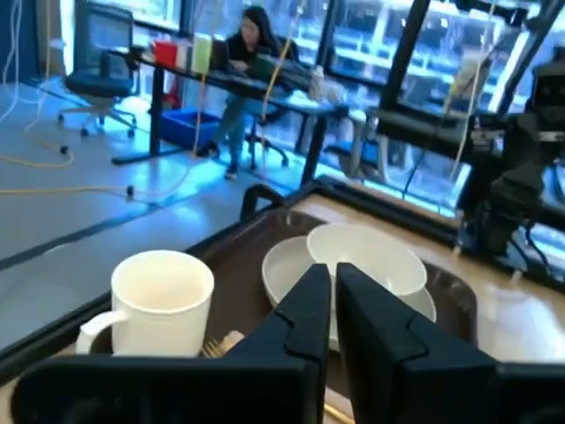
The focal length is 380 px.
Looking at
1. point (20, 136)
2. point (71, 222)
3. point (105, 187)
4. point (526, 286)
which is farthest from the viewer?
point (20, 136)

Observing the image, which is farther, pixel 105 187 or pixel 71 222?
pixel 105 187

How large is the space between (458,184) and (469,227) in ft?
0.84

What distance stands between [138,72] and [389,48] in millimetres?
2241

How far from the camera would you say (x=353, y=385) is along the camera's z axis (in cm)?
8.2

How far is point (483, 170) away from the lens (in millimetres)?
966

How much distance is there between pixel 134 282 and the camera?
33.7cm

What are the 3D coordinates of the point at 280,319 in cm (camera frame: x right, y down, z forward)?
(0.0, 2.0, 7.1)

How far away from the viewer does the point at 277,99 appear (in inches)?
81.59

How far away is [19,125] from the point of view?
299.1cm

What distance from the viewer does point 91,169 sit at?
261.5cm

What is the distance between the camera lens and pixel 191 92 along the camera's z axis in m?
3.51

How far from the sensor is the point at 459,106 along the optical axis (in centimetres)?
122.0

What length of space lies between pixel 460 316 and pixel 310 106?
174.0 centimetres

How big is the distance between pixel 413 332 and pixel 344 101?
250.0 cm

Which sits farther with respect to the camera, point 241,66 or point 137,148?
point 137,148

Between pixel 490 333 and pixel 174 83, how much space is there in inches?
139.86

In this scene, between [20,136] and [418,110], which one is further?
[20,136]

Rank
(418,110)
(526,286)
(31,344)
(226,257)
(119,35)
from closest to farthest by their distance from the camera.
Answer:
(31,344), (226,257), (526,286), (418,110), (119,35)

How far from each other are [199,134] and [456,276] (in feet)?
9.39

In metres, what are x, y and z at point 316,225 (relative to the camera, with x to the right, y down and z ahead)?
(0.060, 0.024, 0.677)

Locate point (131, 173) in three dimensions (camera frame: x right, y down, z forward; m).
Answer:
(-1.069, -0.270, 2.699)

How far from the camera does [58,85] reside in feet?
12.94
